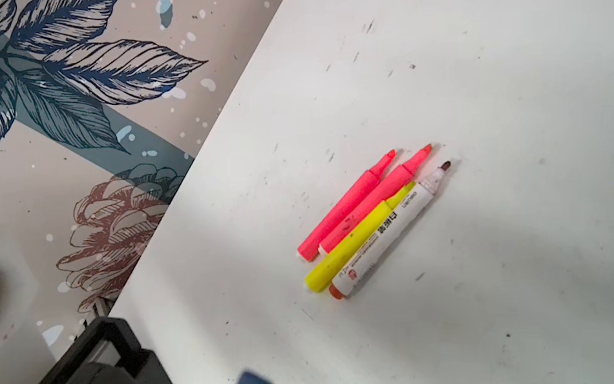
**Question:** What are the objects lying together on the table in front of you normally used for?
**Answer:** Writing or marking

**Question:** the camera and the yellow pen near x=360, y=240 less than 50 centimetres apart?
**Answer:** Yes.

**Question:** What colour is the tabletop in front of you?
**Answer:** The tabletop is white.

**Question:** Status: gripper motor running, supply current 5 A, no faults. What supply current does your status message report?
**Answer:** The reported supply current is 5 A.

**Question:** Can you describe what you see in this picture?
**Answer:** Four pens or markers lie side by side on a marked table, next to a surface patterned with leaves and a flower, with part of a dark gripper at the bottom edge.

